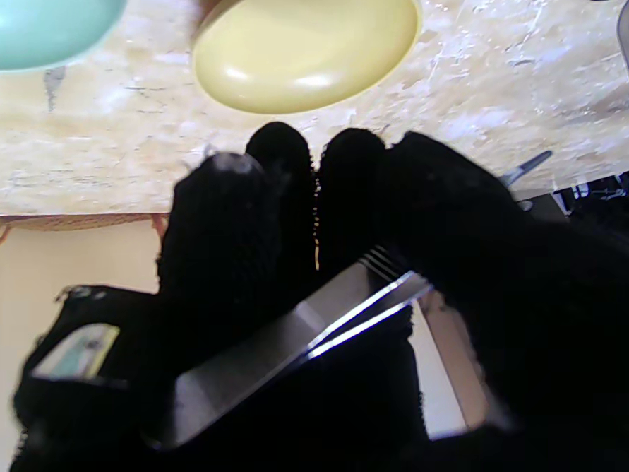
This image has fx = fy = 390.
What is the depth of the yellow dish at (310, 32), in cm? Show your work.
Physical size ≈ 9.6 cm
Edges: (196, 38), (416, 38)
Apparent size = 416 − 196 = 220 px
Depth = focal length × physical size ÷ apparent size = 390 × 9.6 ÷ 220 = 17.0 cm
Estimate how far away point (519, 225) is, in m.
0.061
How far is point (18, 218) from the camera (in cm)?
39.4
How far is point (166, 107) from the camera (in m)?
0.236
